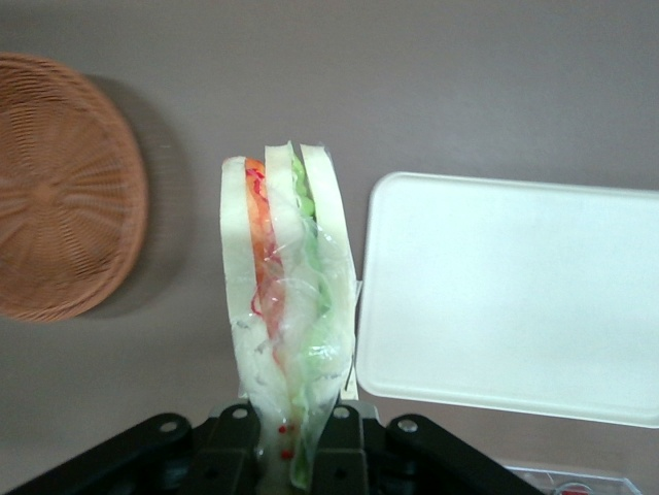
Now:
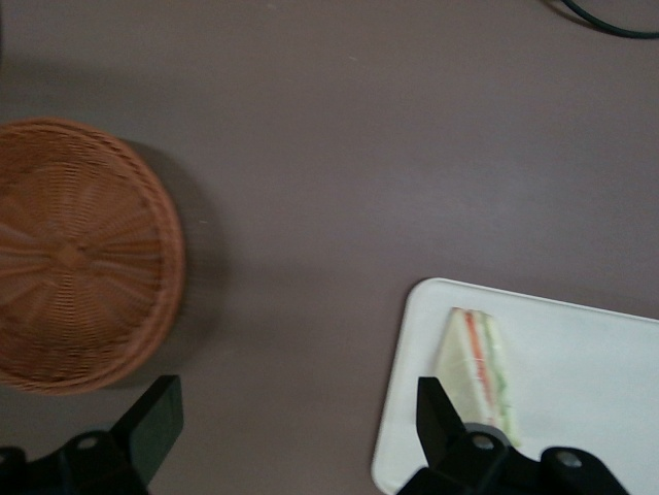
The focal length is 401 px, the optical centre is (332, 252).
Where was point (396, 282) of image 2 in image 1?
[359, 183]
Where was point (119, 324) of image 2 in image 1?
[100, 253]
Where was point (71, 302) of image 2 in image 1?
[54, 238]
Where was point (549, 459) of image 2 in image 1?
on the gripper
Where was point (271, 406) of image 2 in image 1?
hidden
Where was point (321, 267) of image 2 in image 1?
hidden
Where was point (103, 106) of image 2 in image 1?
[53, 42]
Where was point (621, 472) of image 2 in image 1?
[606, 353]
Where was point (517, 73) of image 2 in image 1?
out of view
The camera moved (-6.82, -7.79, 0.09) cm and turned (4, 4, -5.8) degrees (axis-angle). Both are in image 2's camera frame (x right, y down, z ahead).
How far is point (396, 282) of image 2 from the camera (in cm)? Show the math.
In image 1: (359, 183)
Lens distortion: small
Without the rotation = (359, 183) rotated by (-4, -4, 5.8) degrees = (336, 213)
Parallax in y = 213 - 282 = -69 px
Pixels from centre = 213 - 252 = -39 px
Depth = (focal length * move down - pixels from centre * move ahead) / parallax = (401 * (-7.79) - (-39) * 0.09) / (-69) = (-3123.79 - (-3.51)) / (-69) = -3120.28 / (-69) = 45.2 cm
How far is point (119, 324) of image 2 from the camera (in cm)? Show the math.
In image 1: (100, 253)
Lens distortion: small
Without the rotation = (100, 253) rotated by (-4, -4, 5.8) degrees = (61, 256)
Parallax in y = 256 - 324 = -68 px
Pixels from centre = 256 - 252 = 4 px
Depth = (focal length * move down - pixels from centre * move ahead) / parallax = (401 * (-7.79) - 4 * 0.09) / (-68) = (-3123.79 - 0.36) / (-68) = -3124.15 / (-68) = 45.9 cm
